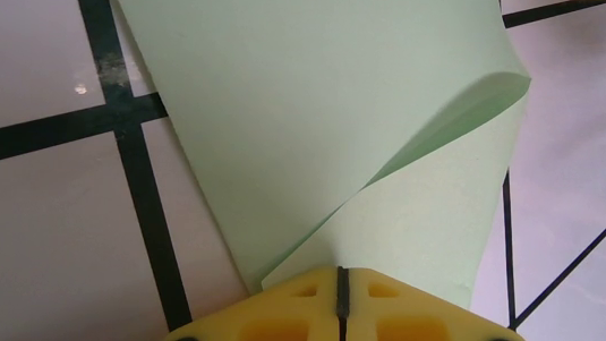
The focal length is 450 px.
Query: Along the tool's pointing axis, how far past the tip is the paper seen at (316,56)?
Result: It's 0.6 inches.
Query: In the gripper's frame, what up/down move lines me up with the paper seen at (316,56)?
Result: Go 1.8 inches up.
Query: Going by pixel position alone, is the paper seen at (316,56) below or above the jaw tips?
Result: In the frame, the paper seen at (316,56) is above the jaw tips.
